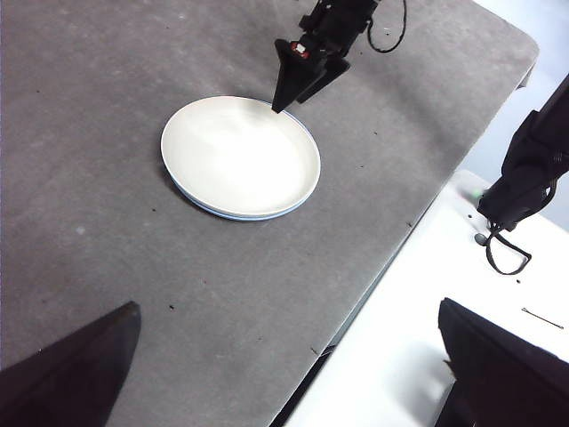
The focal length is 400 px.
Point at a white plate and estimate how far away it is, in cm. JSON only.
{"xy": [241, 155], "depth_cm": 53.6}
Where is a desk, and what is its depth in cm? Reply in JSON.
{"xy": [89, 134], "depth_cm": 51.6}
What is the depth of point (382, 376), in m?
0.43
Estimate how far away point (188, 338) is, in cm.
41.2
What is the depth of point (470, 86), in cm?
72.7
